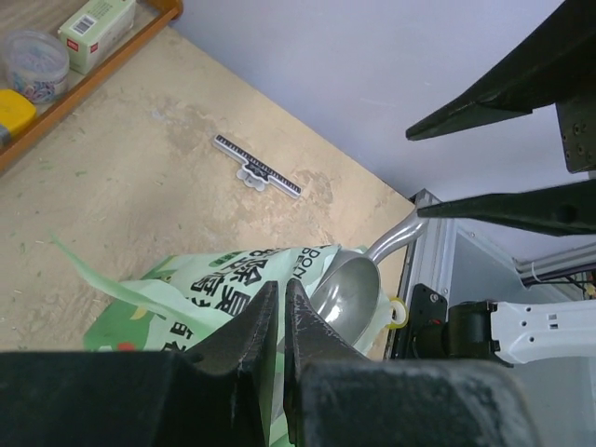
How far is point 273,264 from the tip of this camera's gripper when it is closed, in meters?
0.102

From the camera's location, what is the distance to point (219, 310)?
0.773 feet

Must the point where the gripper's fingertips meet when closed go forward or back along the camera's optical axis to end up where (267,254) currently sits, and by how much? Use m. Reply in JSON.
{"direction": "forward", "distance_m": 0.116}

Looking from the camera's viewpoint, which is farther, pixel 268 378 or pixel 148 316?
pixel 148 316

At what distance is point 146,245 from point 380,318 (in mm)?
283

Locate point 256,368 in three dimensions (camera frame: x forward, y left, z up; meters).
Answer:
(0.071, 0.009, -0.028)

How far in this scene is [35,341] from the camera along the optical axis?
34.2 centimetres

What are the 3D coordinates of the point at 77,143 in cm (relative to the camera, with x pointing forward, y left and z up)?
(42.6, 26.7, 9.8)

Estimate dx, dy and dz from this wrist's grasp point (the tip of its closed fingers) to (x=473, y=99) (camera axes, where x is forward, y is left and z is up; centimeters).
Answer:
(2.3, -9.0, 8.6)

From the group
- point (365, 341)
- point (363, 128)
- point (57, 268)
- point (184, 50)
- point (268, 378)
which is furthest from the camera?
point (363, 128)

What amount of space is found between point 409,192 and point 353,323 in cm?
49.9

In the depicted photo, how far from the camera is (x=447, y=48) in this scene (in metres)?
0.491

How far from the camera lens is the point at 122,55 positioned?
47.6 centimetres

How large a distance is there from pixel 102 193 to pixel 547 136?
0.632 m

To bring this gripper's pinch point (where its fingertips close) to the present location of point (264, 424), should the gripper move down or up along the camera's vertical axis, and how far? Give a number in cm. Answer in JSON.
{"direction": "down", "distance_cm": 2.5}

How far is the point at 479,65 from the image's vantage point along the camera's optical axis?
19.51 inches

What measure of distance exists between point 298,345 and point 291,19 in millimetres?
549

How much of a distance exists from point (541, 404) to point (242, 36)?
32.49 inches

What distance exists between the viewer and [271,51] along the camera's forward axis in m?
0.568

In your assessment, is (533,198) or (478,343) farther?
(478,343)

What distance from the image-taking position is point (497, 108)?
17.6 centimetres

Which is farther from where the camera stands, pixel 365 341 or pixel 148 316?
pixel 365 341

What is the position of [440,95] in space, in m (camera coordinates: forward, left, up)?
(0.547, -0.210, 0.199)

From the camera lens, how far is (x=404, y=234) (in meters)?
0.302

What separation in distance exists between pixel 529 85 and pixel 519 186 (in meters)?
0.571

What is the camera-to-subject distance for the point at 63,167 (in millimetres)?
409

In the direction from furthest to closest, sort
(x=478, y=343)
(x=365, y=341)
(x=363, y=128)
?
1. (x=363, y=128)
2. (x=478, y=343)
3. (x=365, y=341)
